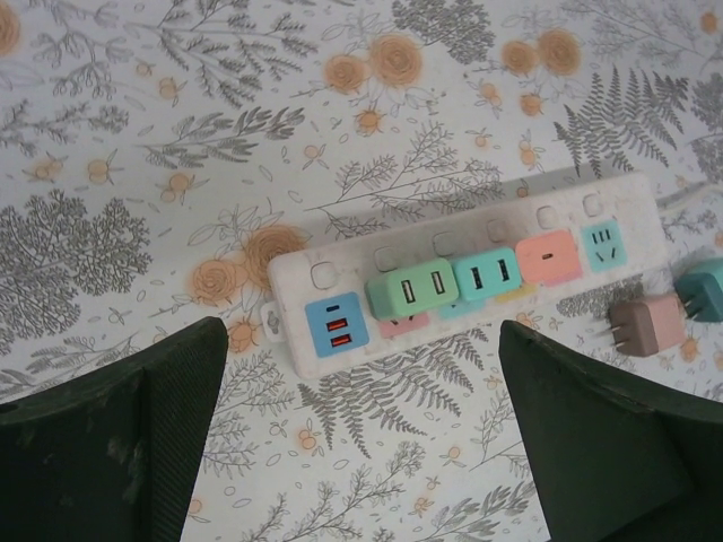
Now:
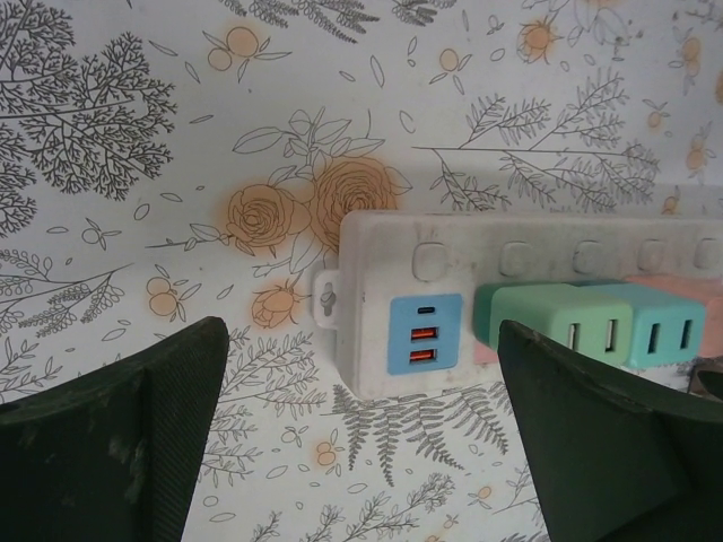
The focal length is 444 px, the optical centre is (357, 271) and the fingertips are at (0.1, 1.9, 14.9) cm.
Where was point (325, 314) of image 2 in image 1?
[274, 333]
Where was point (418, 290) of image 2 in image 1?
[321, 296]
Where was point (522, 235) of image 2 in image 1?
[386, 242]
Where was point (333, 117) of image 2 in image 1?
[246, 208]
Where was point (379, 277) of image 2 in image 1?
[290, 293]
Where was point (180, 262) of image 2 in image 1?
[170, 321]
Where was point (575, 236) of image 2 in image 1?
[428, 232]
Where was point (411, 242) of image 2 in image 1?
[306, 266]
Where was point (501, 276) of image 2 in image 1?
[379, 272]
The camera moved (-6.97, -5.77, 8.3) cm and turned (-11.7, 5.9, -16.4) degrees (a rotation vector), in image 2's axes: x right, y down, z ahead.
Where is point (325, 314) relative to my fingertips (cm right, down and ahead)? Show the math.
In image 1: (274, 333)
Lens distortion: small
With the camera's turn undone = (274, 333) rotated by (11.7, -5.9, 16.4) degrees = (225, 210)
Parallax in y = 210 - 314 = -104 px
Pixels from centre = 210 - 271 = -61 px
Depth = (focal length × move down - pixels from centre × move ahead) / parallax = (444 × (-5.77) - (-61) × 8.3) / (-104) = (-2561.88 - (-506.3)) / (-104) = -2055.58 / (-104) = 19.8 cm
Right of the camera = (x - centre x) × depth / focal length = (325 - 357) × 19.8 / 444 = -1.4 cm
Down from the camera = (y - centre y) × depth / focal length = (314 - 271) × 19.8 / 444 = 1.9 cm
From the fingertips = (right, down, depth) - fingertips = (-1.4, 1.9, 19.8) - (0.1, 1.9, 14.9) = (-1.5, 0.0, 4.9) cm
Between the fingers? no
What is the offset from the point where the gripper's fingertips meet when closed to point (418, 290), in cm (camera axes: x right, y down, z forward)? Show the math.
In image 1: (321, 296)
Lens distortion: small
With the camera's turn undone = (321, 296) rotated by (11.7, -5.9, 16.4) degrees = (282, 187)
Parallax in x = 282 - 418 = -136 px
Pixels from centre = 282 - 357 = -75 px
Depth = (focal length × move right - pixels from centre × move ahead) / parallax = (444 × (-6.97) - (-75) × 8.3) / (-136) = (-3094.68 - (-622.5)) / (-136) = -2472.18 / (-136) = 18.2 cm
Right of the camera = (x - centre x) × depth / focal length = (418 - 357) × 18.2 / 444 = 2.5 cm
Down from the camera = (y - centre y) × depth / focal length = (290 - 271) × 18.2 / 444 = 0.8 cm
From the fingertips = (right, down, depth) - fingertips = (2.5, 0.8, 18.2) - (0.1, 1.9, 14.9) = (2.4, -1.1, 3.3) cm
Between the fingers? no
